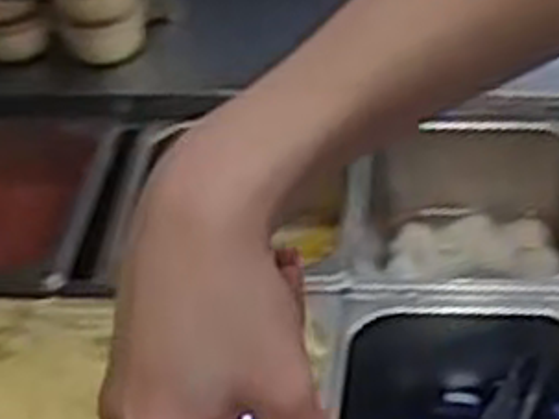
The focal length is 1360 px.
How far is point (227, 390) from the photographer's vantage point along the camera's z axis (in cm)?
39.9

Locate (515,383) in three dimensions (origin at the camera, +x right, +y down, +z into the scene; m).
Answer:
(0.136, 0.100, 0.777)

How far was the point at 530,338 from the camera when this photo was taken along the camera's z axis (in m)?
0.774

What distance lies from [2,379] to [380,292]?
24.0 cm

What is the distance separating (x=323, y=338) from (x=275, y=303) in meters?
0.380

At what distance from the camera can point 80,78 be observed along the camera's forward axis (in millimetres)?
982

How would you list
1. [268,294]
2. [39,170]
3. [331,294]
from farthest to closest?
[39,170] > [331,294] > [268,294]

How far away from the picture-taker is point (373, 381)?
2.664 feet

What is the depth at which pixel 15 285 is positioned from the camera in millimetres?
844

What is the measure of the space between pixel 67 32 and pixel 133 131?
0.086 meters

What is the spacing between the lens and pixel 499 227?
92.6 cm

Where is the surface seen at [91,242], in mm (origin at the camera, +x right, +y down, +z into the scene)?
(-118, 21, 880)

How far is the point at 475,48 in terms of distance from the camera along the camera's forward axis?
411 mm

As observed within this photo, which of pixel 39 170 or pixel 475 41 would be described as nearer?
pixel 475 41

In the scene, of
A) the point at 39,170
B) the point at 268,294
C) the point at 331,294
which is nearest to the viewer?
the point at 268,294

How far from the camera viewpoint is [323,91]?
405 millimetres

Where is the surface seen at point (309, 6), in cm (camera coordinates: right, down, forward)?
(2.3, -15.7, 106.5)

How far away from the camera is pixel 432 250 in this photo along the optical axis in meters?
0.926

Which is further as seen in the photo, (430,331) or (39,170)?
(39,170)

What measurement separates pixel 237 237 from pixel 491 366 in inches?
18.17

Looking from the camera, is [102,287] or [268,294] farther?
[102,287]

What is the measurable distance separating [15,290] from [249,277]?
0.475 meters

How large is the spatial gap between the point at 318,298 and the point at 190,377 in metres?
0.402
